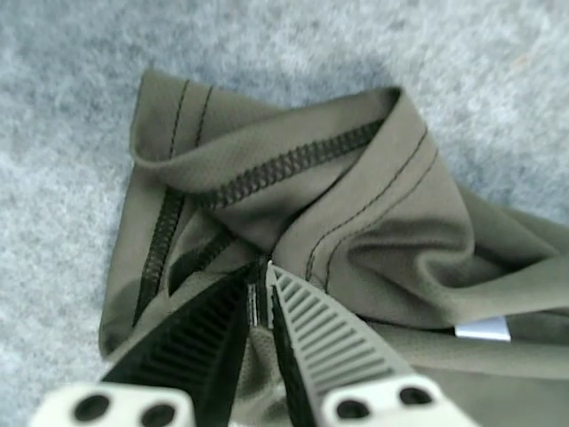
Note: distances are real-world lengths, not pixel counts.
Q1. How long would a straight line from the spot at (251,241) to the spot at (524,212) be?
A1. 3.5 in

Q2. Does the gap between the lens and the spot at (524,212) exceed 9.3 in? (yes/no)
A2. no

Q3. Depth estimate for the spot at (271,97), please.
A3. 4.6 in

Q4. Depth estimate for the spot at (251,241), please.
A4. 5.1 in

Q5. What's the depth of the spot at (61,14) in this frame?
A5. 4.2 in

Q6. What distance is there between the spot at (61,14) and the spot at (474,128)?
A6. 4.7 in

